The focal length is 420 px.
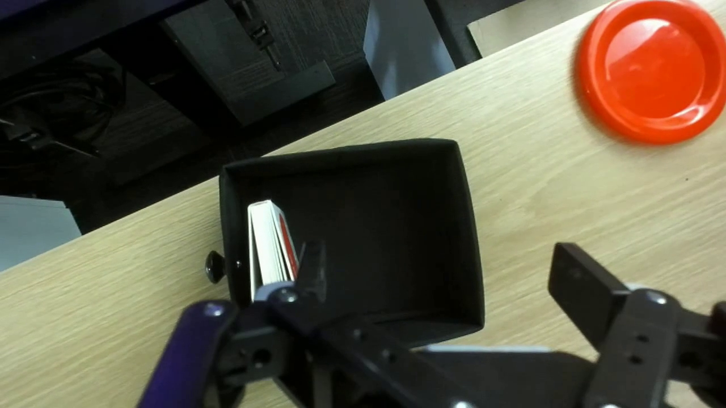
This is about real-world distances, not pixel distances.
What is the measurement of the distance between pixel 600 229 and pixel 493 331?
0.13 metres

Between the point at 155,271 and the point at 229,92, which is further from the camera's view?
the point at 229,92

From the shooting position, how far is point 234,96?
42.97 inches

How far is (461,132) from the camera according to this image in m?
0.35

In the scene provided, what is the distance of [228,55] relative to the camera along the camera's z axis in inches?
43.23

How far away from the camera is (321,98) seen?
110.3 centimetres

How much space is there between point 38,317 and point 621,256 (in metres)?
0.47

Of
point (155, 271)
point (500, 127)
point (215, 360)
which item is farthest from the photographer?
point (500, 127)

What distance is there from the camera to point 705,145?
1.197 ft

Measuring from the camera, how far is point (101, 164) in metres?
1.06

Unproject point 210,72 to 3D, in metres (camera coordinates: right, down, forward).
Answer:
(-0.400, -0.351, 1.092)

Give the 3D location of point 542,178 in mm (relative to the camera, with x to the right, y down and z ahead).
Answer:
(151, -24, 351)

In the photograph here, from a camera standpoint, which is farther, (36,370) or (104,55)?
(104,55)

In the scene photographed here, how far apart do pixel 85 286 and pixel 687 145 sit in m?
0.51

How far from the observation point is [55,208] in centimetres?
100.6

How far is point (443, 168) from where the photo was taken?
1.035 feet

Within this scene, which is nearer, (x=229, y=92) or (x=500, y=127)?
(x=500, y=127)

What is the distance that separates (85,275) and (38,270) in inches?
1.35

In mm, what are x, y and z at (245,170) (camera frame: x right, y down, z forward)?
(-80, -24, 281)

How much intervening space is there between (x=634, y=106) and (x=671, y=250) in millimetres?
128

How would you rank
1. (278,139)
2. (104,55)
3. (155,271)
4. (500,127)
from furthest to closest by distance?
(278,139), (104,55), (500,127), (155,271)

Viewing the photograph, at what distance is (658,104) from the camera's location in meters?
0.36

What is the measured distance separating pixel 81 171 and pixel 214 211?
3.105ft
